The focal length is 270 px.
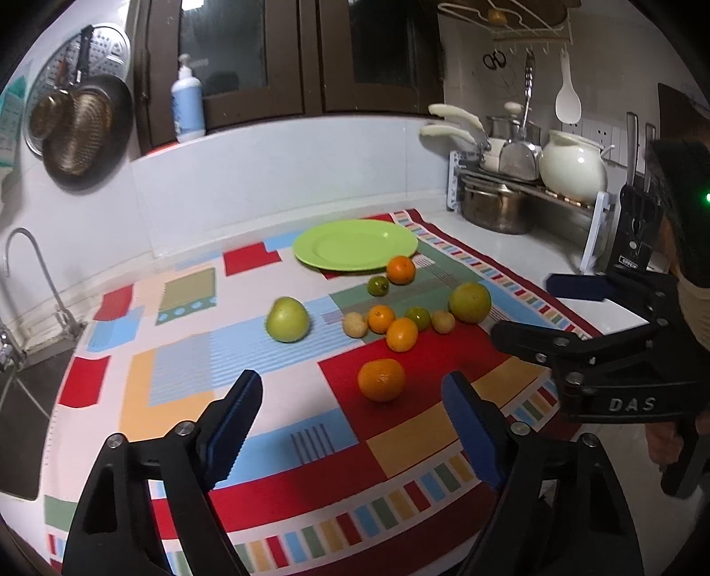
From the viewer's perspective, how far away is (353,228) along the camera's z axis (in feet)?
1.803

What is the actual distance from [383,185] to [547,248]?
0.410 metres

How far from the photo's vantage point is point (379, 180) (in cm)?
58.3

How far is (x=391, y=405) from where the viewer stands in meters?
0.227

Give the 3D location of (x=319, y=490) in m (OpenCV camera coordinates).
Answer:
(-0.024, 0.140, 0.165)

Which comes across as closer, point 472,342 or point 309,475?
point 309,475

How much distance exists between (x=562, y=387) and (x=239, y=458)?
22.5 cm

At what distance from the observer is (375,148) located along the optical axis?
535 mm

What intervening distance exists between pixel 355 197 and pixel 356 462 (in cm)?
53.5

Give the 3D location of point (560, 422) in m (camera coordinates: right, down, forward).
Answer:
(0.195, 0.114, 0.180)

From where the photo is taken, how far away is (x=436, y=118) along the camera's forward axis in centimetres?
61.1

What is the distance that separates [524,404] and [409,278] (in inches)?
8.91

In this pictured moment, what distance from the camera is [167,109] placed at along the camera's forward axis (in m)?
0.351

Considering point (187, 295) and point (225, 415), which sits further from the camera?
point (187, 295)

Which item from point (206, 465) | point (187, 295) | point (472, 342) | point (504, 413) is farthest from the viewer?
point (187, 295)

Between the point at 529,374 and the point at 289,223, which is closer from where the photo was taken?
the point at 529,374

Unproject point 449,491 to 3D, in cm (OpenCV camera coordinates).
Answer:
(7.2, 14.0, 15.5)

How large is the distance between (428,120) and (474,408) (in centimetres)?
68.5

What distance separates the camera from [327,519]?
0.477ft

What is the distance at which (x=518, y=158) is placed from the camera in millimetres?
435

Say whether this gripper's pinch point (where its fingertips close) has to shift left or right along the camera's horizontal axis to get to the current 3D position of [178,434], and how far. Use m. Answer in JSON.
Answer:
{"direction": "left", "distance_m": 0.055}

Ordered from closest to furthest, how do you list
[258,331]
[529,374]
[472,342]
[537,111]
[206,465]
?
[206,465] → [529,374] → [472,342] → [258,331] → [537,111]

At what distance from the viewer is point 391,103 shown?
54.4 cm

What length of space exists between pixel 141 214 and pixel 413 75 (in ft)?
2.381

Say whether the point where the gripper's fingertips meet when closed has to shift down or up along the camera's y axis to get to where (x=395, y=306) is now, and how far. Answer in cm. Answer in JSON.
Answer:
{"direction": "up", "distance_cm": 2.7}

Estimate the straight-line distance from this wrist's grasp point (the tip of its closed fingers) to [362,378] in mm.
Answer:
95

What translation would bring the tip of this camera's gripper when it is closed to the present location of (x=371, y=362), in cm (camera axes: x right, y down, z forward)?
(1.7, 1.8, 9.8)
